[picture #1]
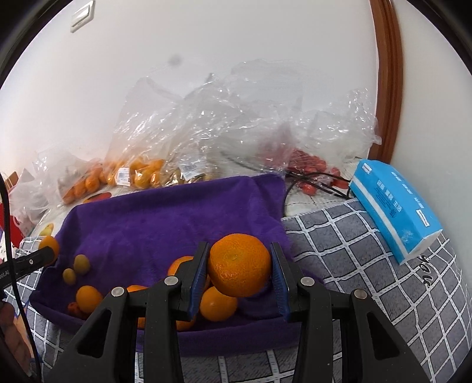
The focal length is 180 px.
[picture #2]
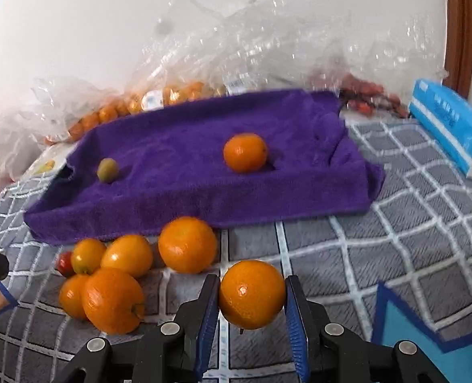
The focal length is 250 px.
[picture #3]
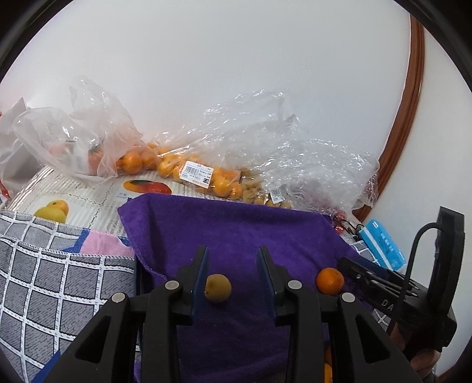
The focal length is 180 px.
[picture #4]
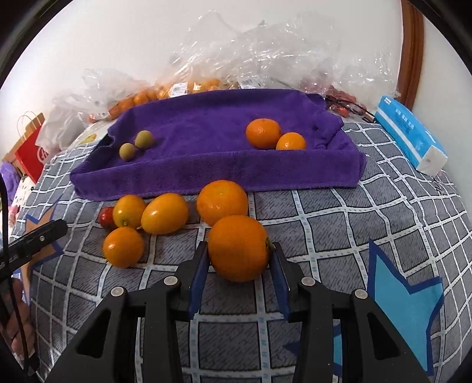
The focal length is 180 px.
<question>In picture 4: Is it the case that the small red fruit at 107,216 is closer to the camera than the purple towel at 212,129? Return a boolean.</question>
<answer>True</answer>
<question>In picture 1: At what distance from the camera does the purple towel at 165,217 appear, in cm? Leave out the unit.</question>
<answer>24.8</answer>
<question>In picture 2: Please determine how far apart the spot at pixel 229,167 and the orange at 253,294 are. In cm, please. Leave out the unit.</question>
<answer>15.4</answer>
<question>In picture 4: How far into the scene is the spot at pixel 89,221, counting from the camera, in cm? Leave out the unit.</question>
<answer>15.0</answer>
